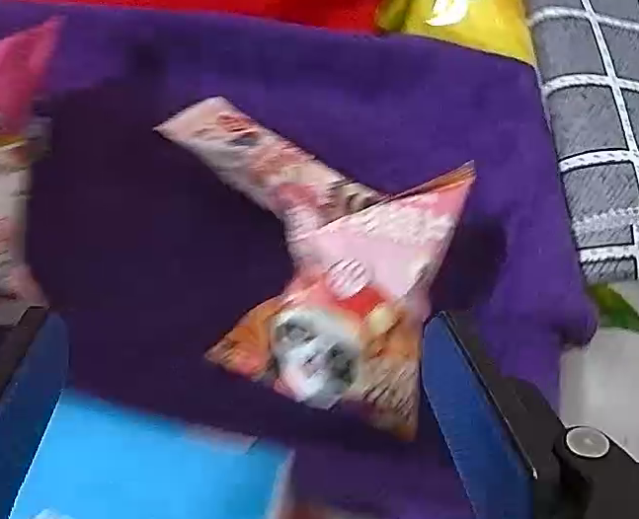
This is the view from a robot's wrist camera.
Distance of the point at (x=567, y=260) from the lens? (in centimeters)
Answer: 22.4 cm.
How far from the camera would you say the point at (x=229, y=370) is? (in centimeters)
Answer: 22.2 cm.
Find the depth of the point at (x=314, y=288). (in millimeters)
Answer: 195 mm.
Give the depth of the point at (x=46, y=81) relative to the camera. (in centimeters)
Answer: 30.1 cm.
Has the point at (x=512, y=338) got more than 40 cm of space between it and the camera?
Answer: Nope.
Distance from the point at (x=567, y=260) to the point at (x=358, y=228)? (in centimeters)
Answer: 8.9 cm.
